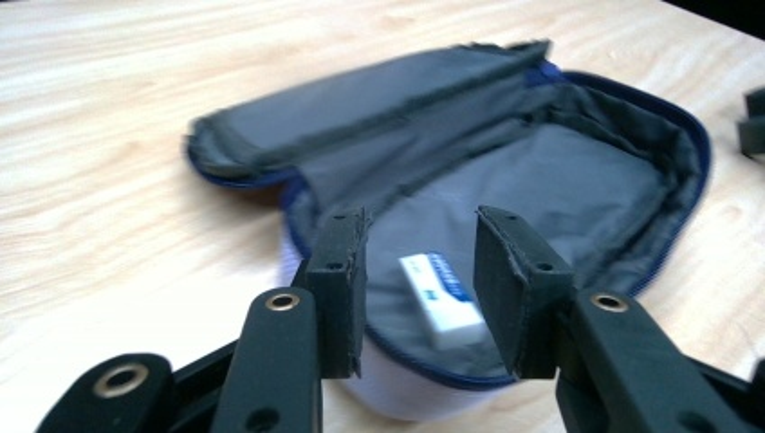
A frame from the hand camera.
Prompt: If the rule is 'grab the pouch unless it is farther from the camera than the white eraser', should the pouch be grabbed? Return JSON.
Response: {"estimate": "no"}

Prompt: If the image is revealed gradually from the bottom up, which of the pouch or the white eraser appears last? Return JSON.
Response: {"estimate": "the pouch"}

